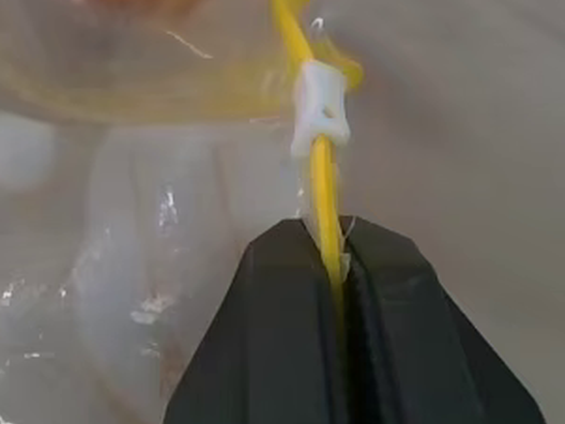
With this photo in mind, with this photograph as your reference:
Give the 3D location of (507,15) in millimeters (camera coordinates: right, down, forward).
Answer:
(59, -52, 196)

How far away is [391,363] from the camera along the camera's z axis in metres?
0.068

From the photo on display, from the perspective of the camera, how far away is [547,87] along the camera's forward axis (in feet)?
0.577

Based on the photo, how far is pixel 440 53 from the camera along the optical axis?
17.2cm

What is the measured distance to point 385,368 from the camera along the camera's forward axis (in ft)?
0.223

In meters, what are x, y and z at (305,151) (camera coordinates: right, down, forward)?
(0.003, -0.008, 0.095)

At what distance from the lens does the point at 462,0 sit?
195 mm

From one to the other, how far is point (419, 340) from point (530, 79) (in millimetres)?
123

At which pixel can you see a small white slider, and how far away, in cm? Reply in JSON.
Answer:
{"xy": [318, 109], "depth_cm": 9.6}

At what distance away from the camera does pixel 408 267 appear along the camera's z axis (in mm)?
77

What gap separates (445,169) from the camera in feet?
0.462

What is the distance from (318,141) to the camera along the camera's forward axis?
0.094 m
